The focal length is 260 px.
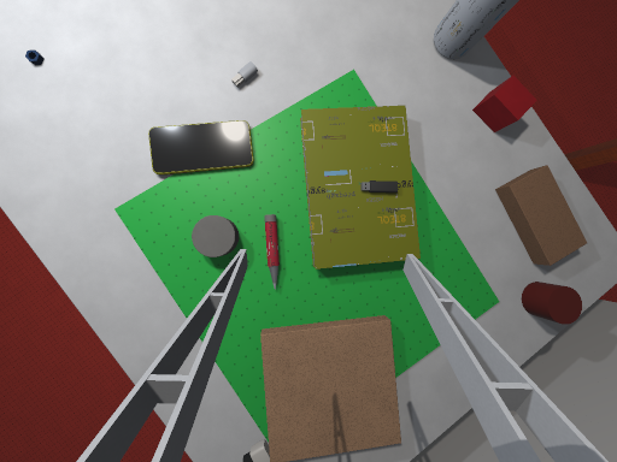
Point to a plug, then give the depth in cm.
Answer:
[380,187], 37.2 cm

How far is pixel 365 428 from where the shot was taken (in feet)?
1.210

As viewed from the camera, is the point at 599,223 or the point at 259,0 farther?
the point at 599,223

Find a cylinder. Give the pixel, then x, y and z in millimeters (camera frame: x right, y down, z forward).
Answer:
(215, 236), at (-128, 7, 352)

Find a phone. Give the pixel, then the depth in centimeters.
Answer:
(200, 147), 37.6 centimeters

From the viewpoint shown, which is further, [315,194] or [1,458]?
[1,458]

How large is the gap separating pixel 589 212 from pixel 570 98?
51.61 inches

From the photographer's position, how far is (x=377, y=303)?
40.1 centimetres

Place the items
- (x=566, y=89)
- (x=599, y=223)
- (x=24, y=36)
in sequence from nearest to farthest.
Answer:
(x=24, y=36), (x=599, y=223), (x=566, y=89)

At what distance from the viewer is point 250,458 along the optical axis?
363 millimetres

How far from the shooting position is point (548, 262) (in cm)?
40.2

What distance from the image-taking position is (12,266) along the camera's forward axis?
1015 mm

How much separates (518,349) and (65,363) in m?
1.481

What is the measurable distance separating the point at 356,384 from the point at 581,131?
1.715 metres

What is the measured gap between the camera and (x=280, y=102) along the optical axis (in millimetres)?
400

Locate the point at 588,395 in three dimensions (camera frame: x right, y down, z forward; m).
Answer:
(0.475, 0.279, 0.435)

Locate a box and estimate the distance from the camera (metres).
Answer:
(329,388), 0.366 metres

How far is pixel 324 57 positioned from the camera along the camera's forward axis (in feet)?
1.342

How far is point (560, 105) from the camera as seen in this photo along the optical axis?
4.133 ft

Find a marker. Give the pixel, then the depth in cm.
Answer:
[272, 246], 37.2 cm

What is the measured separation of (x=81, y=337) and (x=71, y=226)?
97.7 cm

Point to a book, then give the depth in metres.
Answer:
(340, 176), 0.375 metres

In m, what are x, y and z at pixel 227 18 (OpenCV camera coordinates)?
(-0.126, -0.329, 0.397)
